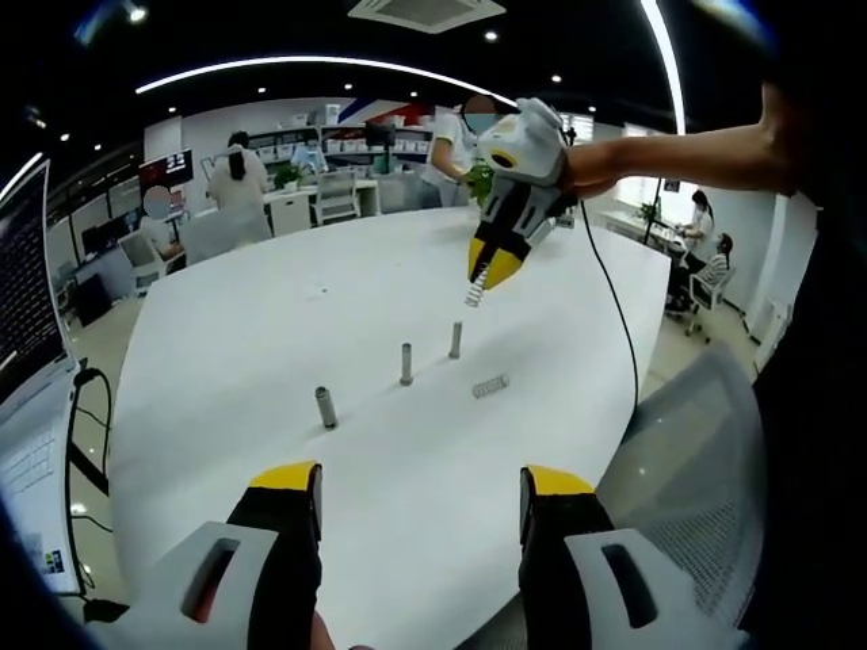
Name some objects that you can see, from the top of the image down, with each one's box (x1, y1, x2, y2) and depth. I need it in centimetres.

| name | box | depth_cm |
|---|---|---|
| black monitor | [364, 122, 396, 148] | 334.7 |
| green potted plant | [274, 162, 302, 191] | 280.8 |
| green potted plant | [466, 162, 494, 209] | 78.7 |
| white office chair | [314, 172, 360, 226] | 271.5 |
| white desk | [194, 179, 382, 218] | 290.6 |
| white office chair | [179, 203, 272, 265] | 96.9 |
| green potted plant | [637, 203, 660, 221] | 286.7 |
| white desk | [108, 209, 669, 650] | 41.8 |
| white desk | [600, 211, 685, 255] | 260.6 |
| metal cylinder | [400, 343, 413, 386] | 35.9 |
| metal cylinder | [314, 386, 339, 429] | 26.9 |

